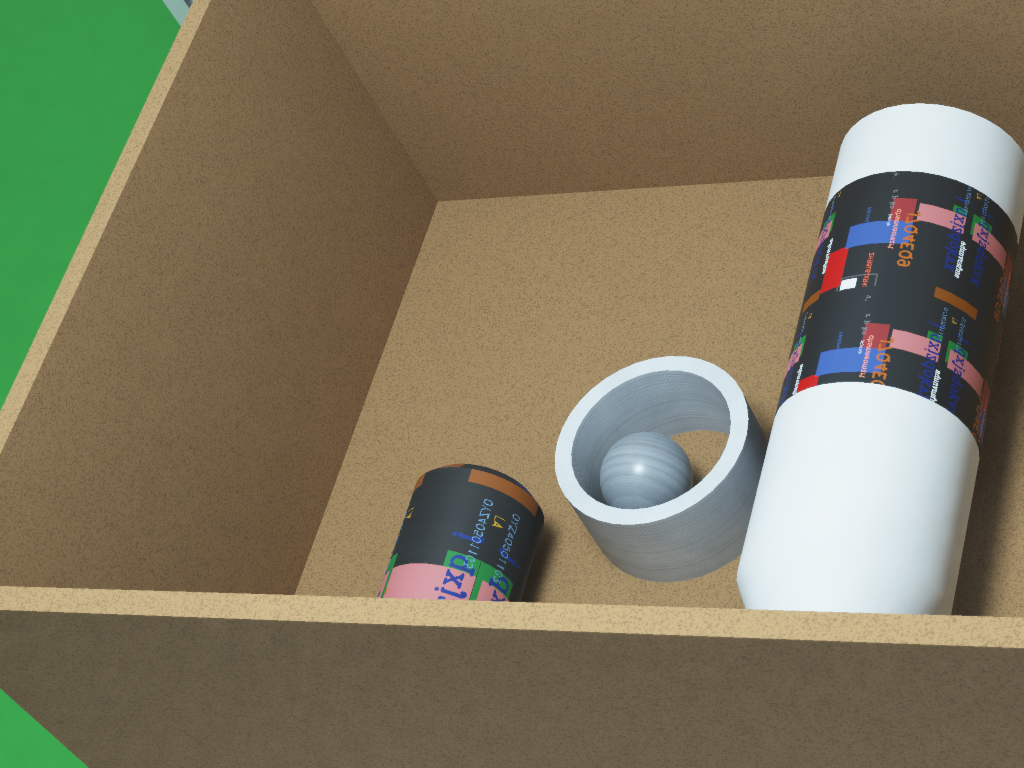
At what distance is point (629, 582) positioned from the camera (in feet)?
3.32

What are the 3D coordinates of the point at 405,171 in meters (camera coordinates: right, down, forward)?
(-0.057, -0.114, 1.191)

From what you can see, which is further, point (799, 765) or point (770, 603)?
point (770, 603)

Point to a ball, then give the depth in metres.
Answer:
(645,471), 0.996 metres

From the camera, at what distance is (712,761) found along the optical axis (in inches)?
30.98

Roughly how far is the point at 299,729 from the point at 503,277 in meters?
0.36

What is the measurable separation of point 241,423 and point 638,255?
8.92 inches

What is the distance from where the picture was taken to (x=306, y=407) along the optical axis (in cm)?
110.1

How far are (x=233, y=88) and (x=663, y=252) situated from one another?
0.23m

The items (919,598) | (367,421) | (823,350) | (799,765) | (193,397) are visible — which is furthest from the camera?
(367,421)

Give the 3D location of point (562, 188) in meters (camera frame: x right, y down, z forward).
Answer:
(0.027, -0.104, 1.183)

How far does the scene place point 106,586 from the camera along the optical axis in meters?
0.96

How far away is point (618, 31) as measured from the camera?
1.07 m

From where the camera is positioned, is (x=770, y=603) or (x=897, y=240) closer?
(x=770, y=603)

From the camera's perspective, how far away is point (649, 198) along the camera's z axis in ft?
3.80

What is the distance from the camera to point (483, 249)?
3.884 feet

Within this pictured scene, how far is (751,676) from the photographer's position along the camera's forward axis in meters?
0.72

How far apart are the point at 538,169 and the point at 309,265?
144 mm
